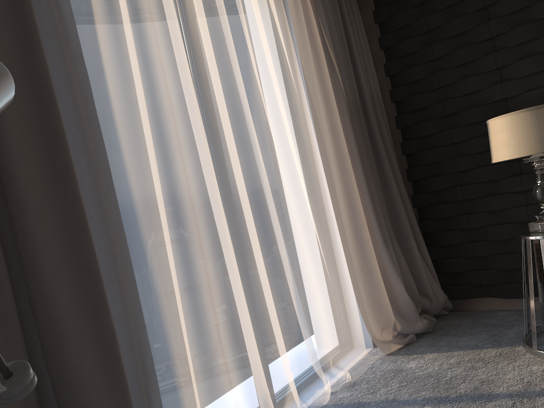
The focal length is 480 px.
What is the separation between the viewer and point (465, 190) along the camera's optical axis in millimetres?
3198

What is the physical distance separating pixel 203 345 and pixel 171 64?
1.13m

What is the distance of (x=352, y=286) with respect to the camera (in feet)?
9.63

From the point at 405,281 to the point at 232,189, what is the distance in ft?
5.18

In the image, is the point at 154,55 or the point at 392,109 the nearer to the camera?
the point at 154,55

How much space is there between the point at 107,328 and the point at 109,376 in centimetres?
13

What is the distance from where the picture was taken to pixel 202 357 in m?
1.93

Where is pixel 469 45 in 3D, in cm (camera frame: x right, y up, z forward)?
(129, 103, 304)

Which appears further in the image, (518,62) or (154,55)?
(518,62)

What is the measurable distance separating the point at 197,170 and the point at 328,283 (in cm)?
107

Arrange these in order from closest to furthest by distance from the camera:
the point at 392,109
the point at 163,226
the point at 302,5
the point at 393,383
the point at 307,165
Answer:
the point at 163,226, the point at 393,383, the point at 307,165, the point at 302,5, the point at 392,109

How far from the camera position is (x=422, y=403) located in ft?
7.11

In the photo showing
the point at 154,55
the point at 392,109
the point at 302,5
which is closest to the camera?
the point at 154,55

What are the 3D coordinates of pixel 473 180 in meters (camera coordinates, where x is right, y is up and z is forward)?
(1.36, 0.16, 3.17)

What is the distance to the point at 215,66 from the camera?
2164 millimetres

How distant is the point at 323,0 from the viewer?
3160 millimetres

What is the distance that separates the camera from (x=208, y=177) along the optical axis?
2.02 metres

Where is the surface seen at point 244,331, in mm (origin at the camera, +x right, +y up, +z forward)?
(-110, -528, 2032)

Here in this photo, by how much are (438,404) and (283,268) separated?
93cm

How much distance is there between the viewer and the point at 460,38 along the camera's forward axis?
3.11 meters

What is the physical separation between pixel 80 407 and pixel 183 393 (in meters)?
0.53

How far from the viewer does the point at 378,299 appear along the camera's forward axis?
2.94 meters

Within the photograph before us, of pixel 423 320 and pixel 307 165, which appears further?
pixel 423 320
